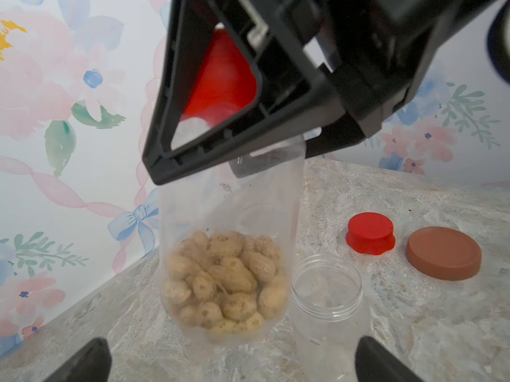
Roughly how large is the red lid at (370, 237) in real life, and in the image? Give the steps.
Physical span ≈ 6.6 cm
Edge pixels: (368, 253), (374, 212)
Apparent span = √((374 − 368)² + (253 − 212)²) = 41 px
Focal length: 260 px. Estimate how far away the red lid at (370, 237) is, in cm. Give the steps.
Depth = focal length × physical span ÷ apparent span = 260 × 6.6 ÷ 41 = 41.9 cm
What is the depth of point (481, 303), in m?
0.301
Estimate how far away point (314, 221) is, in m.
0.495
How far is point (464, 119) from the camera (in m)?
0.480
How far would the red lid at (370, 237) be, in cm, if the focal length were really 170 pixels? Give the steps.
Depth = focal length × physical span ÷ apparent span = 170 × 6.6 ÷ 41 = 27.4 cm
